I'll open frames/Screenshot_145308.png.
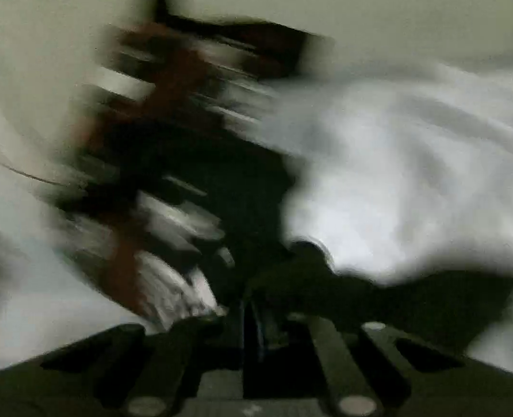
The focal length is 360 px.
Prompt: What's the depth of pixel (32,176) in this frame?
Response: 509 millimeters

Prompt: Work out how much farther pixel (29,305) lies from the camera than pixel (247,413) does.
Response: 196 millimeters

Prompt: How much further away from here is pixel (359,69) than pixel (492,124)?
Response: 152 millimeters

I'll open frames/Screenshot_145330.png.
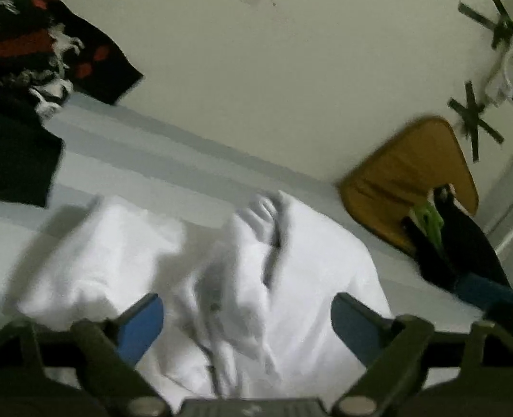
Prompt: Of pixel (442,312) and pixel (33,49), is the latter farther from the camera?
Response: No

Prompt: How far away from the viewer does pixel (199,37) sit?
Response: 441 millimeters

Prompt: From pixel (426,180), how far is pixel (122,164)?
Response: 553 millimeters

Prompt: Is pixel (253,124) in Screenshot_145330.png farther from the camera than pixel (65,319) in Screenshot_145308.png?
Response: Yes

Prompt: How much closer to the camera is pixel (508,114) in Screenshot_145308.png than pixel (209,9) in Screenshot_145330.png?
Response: 149 millimeters

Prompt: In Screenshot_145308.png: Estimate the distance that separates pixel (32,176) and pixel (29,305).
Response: 343 millimeters

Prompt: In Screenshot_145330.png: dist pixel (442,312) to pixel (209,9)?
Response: 514 millimeters

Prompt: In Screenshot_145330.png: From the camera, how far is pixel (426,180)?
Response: 639 millimeters

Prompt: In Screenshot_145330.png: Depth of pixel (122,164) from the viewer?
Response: 342 millimeters

